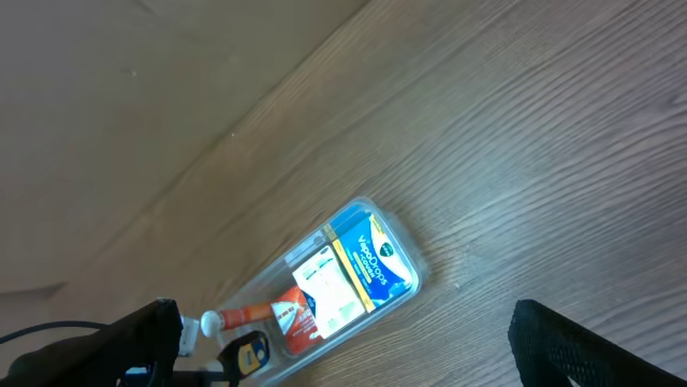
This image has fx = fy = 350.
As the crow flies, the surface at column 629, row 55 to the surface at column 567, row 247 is 229 mm.
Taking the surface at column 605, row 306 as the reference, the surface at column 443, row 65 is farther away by 116 mm.
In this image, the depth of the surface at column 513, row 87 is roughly 448 mm.
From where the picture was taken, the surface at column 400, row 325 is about 488 mm away.
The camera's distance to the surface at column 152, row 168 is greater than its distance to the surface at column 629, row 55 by 302 mm.
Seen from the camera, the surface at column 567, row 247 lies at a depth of 402 mm.
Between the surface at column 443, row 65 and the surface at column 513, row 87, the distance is 101 mm.
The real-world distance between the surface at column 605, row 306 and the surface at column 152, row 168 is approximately 758 mm.
